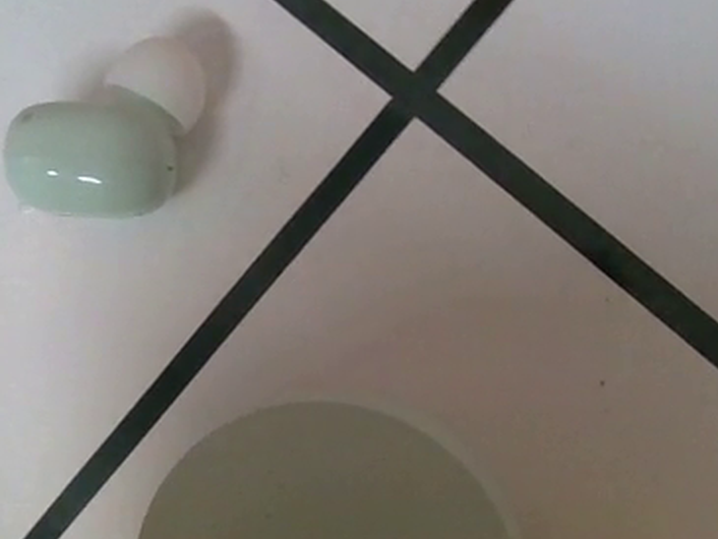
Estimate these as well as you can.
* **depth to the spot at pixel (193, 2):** 106 mm
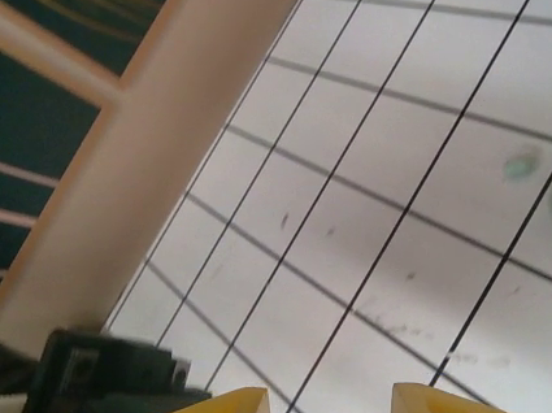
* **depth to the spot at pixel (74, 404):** 162 mm
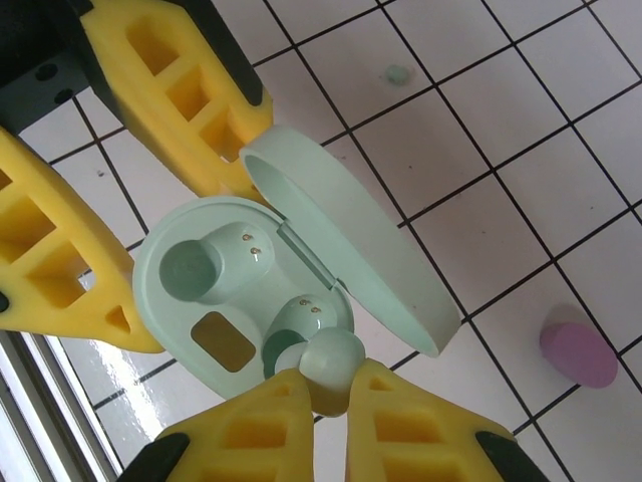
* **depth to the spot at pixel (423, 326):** 71 mm
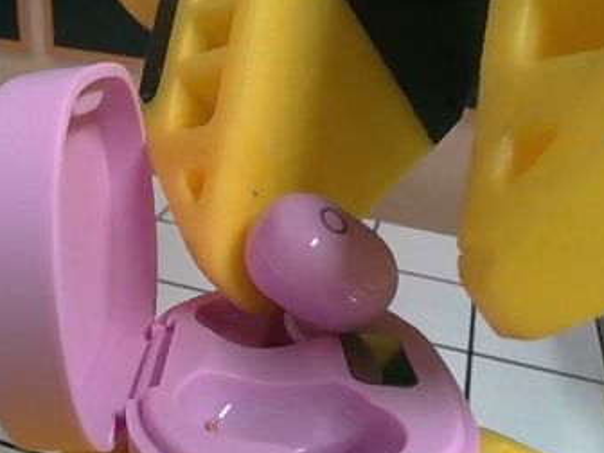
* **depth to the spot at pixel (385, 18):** 131 mm
